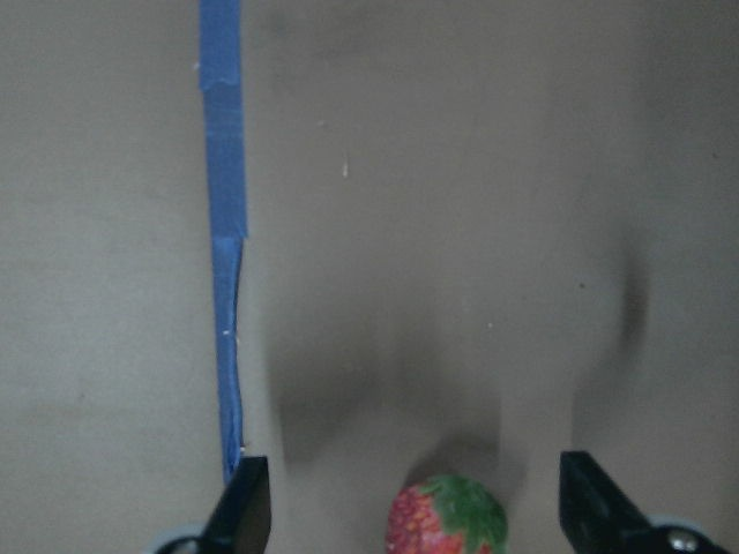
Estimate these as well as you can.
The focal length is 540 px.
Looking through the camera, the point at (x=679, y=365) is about 158mm away.
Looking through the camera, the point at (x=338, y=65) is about 138mm away.
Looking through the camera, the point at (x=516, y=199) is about 146mm away.
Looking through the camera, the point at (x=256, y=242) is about 146mm away.
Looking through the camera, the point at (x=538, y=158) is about 145mm away.
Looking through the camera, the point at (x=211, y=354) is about 152mm away.
